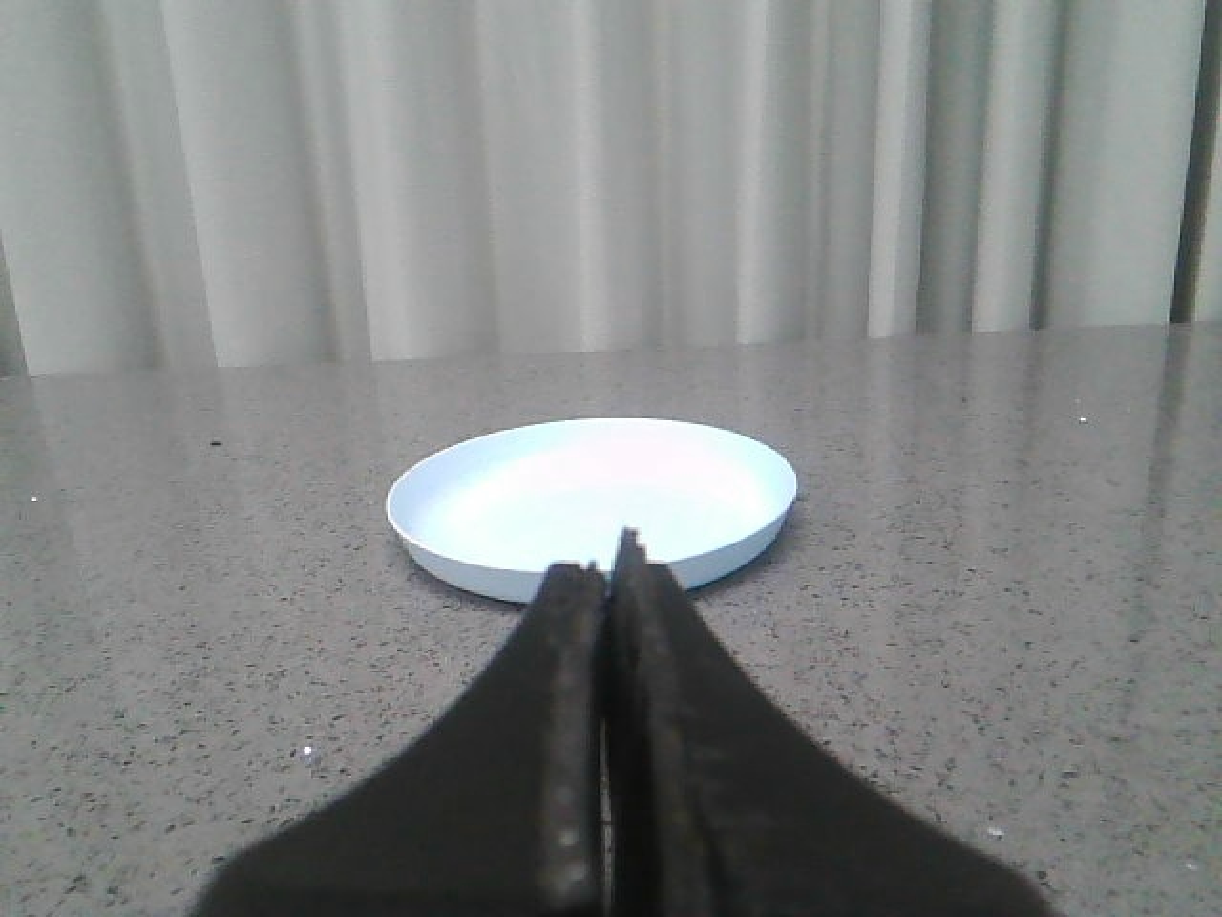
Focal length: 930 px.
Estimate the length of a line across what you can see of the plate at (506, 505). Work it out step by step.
True size ≈ 17.6 cm
Edges: (391, 523), (794, 490)
Size in the image = √((794 − 391)² + (523 − 490)²) = 404 px
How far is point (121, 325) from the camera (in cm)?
75.6
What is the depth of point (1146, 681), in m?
0.29
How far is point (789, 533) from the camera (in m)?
0.41
